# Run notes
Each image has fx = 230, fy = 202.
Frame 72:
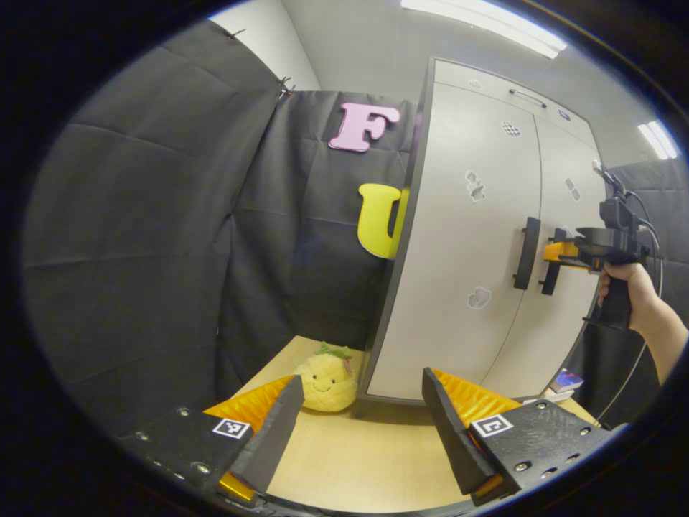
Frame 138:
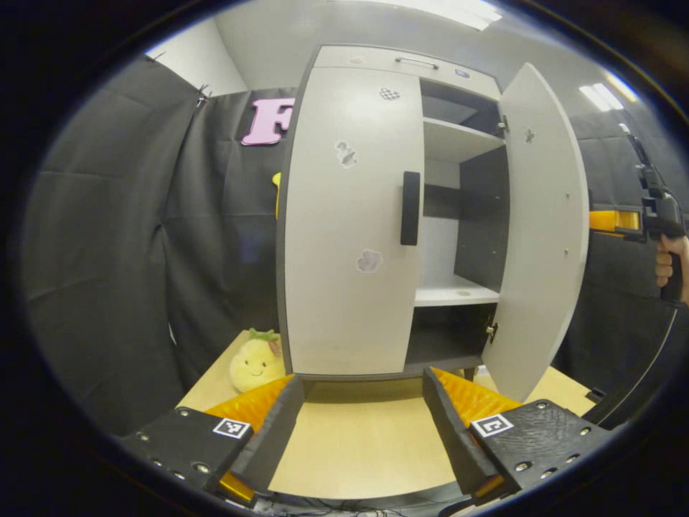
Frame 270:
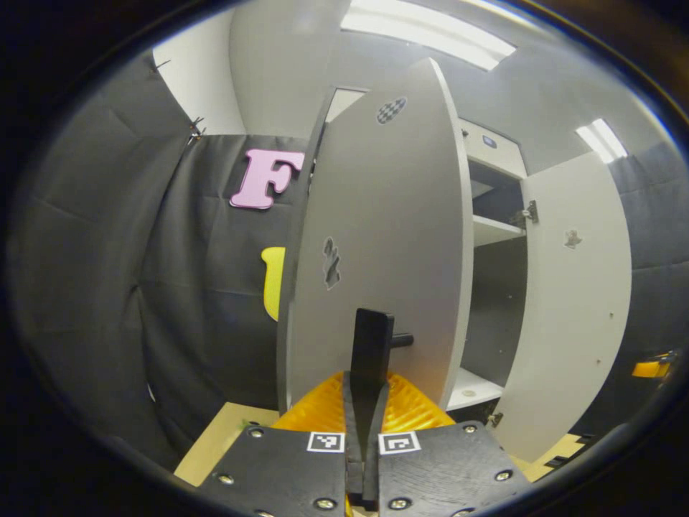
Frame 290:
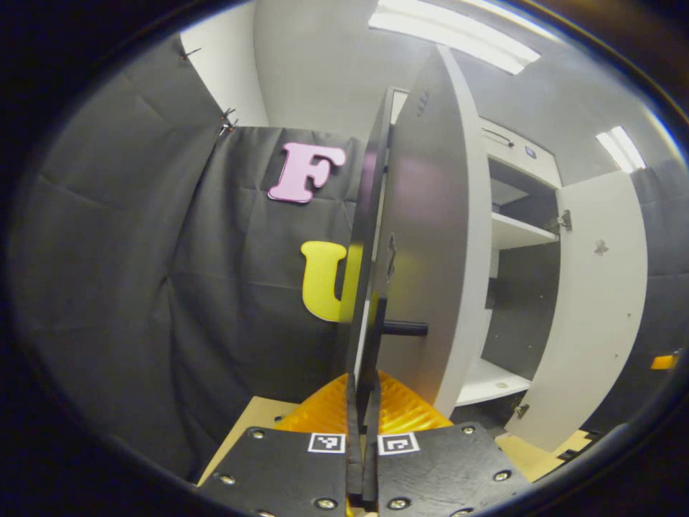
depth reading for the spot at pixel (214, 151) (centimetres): 82.8
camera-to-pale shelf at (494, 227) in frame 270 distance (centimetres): 42.2
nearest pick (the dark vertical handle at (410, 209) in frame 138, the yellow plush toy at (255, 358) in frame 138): dark vertical handle
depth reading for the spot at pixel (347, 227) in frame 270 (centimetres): 23.4
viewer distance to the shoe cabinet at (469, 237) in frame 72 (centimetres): 37.3
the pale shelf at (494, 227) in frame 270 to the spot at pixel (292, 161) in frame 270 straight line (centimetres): 91.1
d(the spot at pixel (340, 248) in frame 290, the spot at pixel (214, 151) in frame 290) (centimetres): 78.8
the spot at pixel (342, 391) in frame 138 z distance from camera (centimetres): 56.2
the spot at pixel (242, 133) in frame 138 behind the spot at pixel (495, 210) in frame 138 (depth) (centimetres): 37.7
